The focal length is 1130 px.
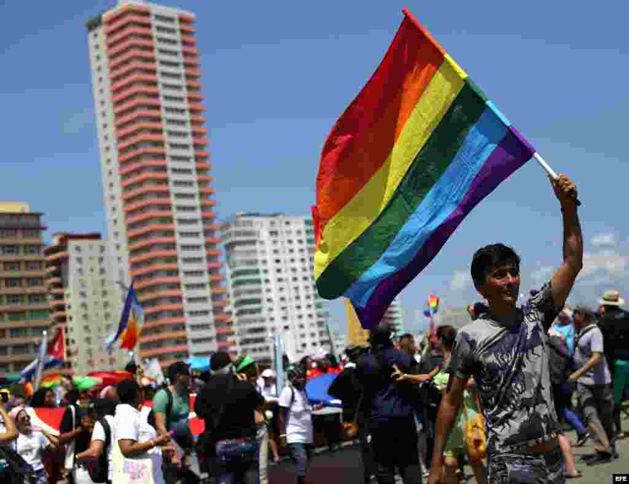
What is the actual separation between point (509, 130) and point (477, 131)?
40cm

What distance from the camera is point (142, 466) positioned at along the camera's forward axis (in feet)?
30.8

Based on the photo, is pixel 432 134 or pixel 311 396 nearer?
pixel 432 134

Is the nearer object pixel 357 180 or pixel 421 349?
pixel 357 180

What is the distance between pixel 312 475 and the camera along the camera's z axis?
1766 centimetres

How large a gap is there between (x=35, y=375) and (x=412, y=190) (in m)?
24.2

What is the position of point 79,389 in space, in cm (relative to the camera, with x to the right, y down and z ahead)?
(-311, 195, 1491)

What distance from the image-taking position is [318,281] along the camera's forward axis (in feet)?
27.3

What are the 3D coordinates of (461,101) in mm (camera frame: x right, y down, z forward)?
(958, -916, 7344)

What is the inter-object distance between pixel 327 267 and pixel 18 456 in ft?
9.74

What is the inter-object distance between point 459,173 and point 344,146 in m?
1.33

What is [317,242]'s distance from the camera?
8.66 m

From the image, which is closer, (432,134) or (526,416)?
(526,416)

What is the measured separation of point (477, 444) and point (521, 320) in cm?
470

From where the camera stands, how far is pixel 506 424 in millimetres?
5023

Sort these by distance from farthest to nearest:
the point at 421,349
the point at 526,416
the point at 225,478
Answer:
the point at 421,349 → the point at 225,478 → the point at 526,416

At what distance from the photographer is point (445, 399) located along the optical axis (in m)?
5.13

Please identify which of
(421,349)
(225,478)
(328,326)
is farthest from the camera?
(328,326)

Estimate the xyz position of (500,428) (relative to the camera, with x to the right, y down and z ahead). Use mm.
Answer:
(833, 835, 5039)

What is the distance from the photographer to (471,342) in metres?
5.11

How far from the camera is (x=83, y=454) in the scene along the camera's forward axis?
1041 centimetres

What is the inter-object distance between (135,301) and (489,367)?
30068 millimetres

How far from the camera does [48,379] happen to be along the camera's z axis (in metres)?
38.0
